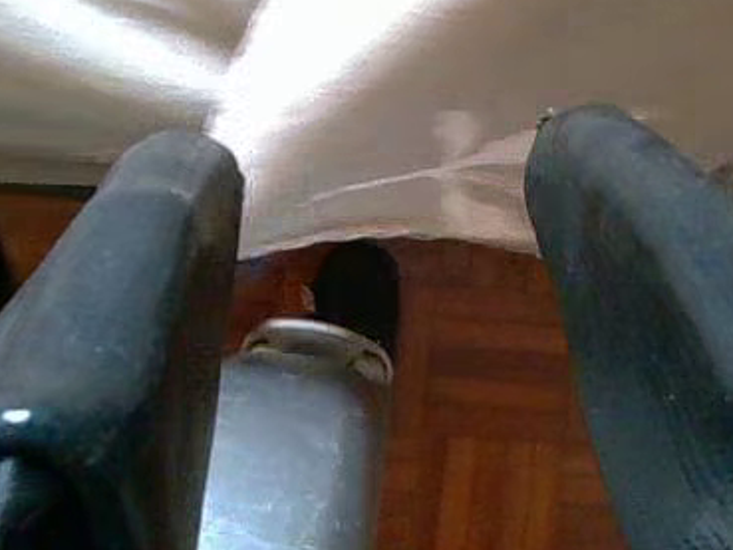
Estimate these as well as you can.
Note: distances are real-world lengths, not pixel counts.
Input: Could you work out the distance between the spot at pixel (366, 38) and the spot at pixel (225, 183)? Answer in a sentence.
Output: A straight line from the spot at pixel (366, 38) to the spot at pixel (225, 183) would be 82 millimetres long.
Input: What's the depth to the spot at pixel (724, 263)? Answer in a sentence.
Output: The distance from the camera to the spot at pixel (724, 263) comes out to 64 millimetres.
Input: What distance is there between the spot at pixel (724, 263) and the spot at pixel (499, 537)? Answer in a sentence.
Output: A string stretched from the spot at pixel (724, 263) to the spot at pixel (499, 537) would measure 787 millimetres.
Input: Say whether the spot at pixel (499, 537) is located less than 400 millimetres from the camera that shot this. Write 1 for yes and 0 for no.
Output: 0
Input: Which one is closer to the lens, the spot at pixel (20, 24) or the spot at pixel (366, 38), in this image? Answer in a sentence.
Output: Of the spot at pixel (366, 38) and the spot at pixel (20, 24), the one nearer the lens is the spot at pixel (366, 38).
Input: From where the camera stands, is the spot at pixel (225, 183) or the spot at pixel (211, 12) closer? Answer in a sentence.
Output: In the comparison between the spot at pixel (225, 183) and the spot at pixel (211, 12), the closer to the camera is the spot at pixel (225, 183).
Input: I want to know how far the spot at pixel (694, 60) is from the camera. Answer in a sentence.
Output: The spot at pixel (694, 60) sits 156 millimetres from the camera.
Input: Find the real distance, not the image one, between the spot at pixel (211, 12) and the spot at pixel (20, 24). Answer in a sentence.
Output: The spot at pixel (20, 24) lies at a distance from the spot at pixel (211, 12) of about 55 millimetres.
